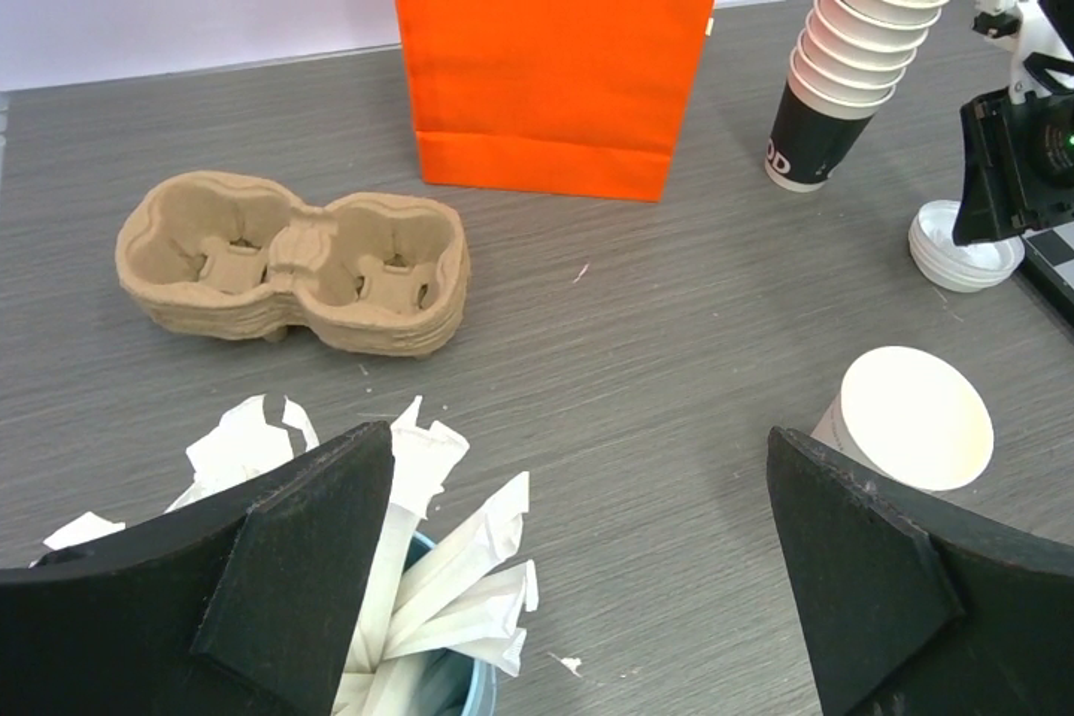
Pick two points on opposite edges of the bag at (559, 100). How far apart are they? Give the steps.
Real size ≈ 20.9 cm
Opposite edges: (412, 100), (686, 100)
Apparent size = 686 - 412 = 274 px
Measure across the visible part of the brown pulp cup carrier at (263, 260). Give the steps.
Real size ≈ 21.7 cm
Opposite edges: (117, 242), (466, 287)
Apparent size = √((466 - 117)² + (287 - 242)²) = 352 px
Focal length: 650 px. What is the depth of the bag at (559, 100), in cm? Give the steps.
Distance from the camera = focal length · real size / apparent size = 650 · 20.9 / 274 = 49.6 cm
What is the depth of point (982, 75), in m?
0.73
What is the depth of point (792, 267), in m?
0.56
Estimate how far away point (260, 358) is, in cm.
46.1
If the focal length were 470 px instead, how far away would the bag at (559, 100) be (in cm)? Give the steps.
Distance from the camera = focal length · real size / apparent size = 470 · 20.9 / 274 = 35.9 cm
